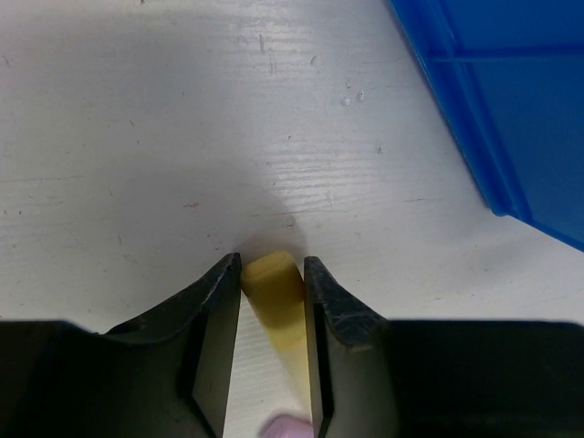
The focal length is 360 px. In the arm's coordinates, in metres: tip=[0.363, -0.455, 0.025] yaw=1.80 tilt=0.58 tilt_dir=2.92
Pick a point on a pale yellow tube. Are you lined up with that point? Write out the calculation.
Pale yellow tube: at (272, 285)
Going straight down, the gripper lands at: (272, 262)
Error right in the image ≈ -0.002 m
Error up in the image ≈ -0.006 m
Image right, in the arm's axes = (cos(yaw), sin(yaw)) = (cos(1.80), sin(1.80)) = (-0.227, 0.974)
Image up, in the arm's axes = (-sin(yaw), cos(yaw)) = (-0.974, -0.227)
Move = error right * image right + error up * image up = -0.002 * (-0.227, 0.974) + (-0.006) * (-0.974, -0.227) = (0.006, -0.001) m
Target = tip + move = (0.363, -0.455) + (0.006, -0.001) = (0.369, -0.456) m
Distance to move = sqrt(0.006^2 + (-0.001)^2) = 0.006 m
Lined up (within 0.02 m)? 0.006 < 0.02, so yes
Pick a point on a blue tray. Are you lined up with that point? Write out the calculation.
Blue tray: at (502, 61)
Going straight down, the gripper lands at: (272, 262)
Error right in the image ≈ 0.054 m
Error up in the image ≈ 0.076 m
Image right, in the arm's axes = (cos(yaw), sin(yaw)) = (cos(1.80), sin(1.80)) = (-0.227, 0.974)
Image up, in the arm's axes = (-sin(yaw), cos(yaw)) = (-0.974, -0.227)
Move = error right * image right + error up * image up = 0.054 * (-0.227, 0.974) + 0.076 * (-0.974, -0.227) = (-0.086, 0.035) m
Target = tip + move = (0.363, -0.455) + (-0.086, 0.035) = (0.277, -0.420) m
Distance to move = sqrt((-0.086)^2 + 0.035^2) = 0.093 m
Lined up (within 0.02 m)? 0.093 >= 0.02, so no
